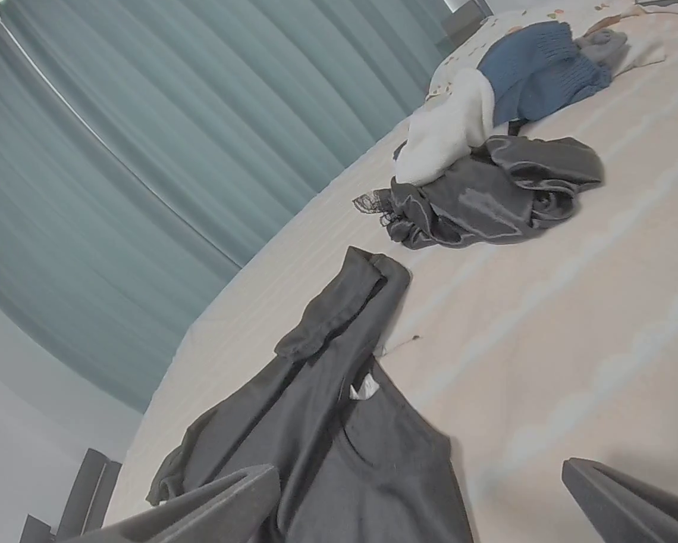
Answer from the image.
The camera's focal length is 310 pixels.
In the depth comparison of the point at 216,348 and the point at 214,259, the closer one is the point at 216,348.
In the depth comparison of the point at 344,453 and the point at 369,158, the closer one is the point at 344,453.
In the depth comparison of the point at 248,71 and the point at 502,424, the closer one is the point at 502,424.
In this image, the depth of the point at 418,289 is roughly 27.8 cm.
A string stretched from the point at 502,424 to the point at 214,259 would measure 179.8 cm.
